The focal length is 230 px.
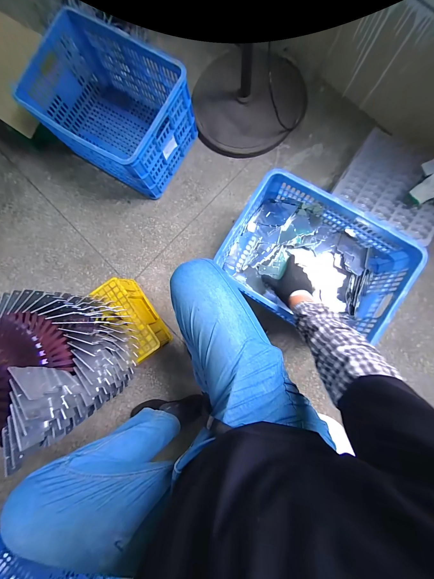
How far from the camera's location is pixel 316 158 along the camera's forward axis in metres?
0.837

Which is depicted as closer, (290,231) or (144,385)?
(290,231)

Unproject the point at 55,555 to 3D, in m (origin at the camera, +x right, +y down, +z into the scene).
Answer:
(-0.268, 0.443, 0.374)

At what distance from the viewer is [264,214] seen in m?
0.765

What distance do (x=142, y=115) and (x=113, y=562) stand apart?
120.9 cm

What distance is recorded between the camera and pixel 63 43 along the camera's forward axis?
66.6 centimetres

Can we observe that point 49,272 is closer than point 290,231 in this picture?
No

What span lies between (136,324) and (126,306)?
0.068 m

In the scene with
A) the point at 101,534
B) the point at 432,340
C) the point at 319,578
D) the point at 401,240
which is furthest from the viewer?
the point at 432,340

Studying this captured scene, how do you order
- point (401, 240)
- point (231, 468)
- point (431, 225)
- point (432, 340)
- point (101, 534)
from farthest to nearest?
point (432, 340), point (431, 225), point (401, 240), point (101, 534), point (231, 468)

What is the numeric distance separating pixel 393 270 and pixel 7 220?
1.336 metres

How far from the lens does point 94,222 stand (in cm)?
87.6

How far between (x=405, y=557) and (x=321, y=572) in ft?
0.181

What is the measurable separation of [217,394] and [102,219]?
0.769 metres

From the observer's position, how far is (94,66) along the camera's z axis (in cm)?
76.7

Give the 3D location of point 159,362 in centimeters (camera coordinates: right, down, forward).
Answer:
(-22.2, 28.3, 87.3)

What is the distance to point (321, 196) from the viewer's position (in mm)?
628

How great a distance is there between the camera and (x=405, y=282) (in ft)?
1.968

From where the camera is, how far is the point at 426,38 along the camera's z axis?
0.572 metres

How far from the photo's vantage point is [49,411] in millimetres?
378

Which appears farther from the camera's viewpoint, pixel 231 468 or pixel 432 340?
pixel 432 340

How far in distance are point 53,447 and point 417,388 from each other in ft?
4.263

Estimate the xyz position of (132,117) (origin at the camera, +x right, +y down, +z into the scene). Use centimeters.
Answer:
(-31.6, -63.8, 85.6)
